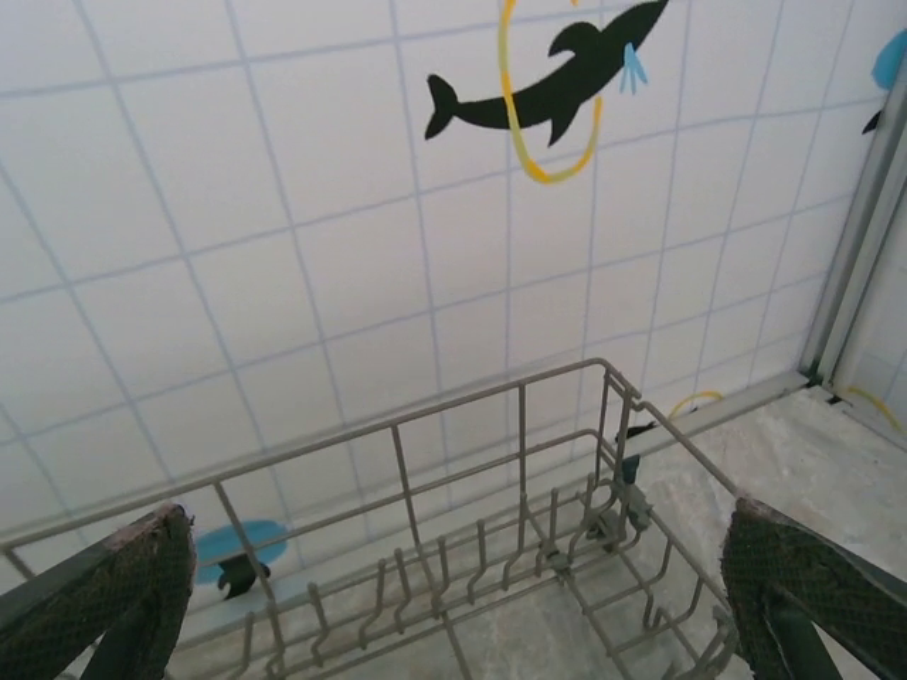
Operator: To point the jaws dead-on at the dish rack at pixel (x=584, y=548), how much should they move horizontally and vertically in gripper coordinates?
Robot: Go 9.2 cm to the right and 23.9 cm down.
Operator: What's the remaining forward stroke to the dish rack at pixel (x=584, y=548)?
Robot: Roughly 21.4 cm.
